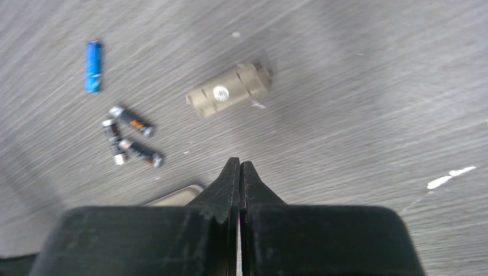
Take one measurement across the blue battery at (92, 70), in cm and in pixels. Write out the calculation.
Physical span: about 4.3 cm
Edge pixels: (92, 92), (94, 41)
Apparent span = sqrt((94 - 92)^2 + (92 - 41)^2) = 51 px
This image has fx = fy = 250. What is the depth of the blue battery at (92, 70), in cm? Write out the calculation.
Depth = focal length * physical span / apparent span = 250 * 4.3 / 51 = 21.1 cm
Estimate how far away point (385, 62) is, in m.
0.148
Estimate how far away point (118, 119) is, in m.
0.227
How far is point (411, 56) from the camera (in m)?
0.143
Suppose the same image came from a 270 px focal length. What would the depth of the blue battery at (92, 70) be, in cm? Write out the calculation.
Depth = focal length * physical span / apparent span = 270 * 4.3 / 51 = 22.8 cm
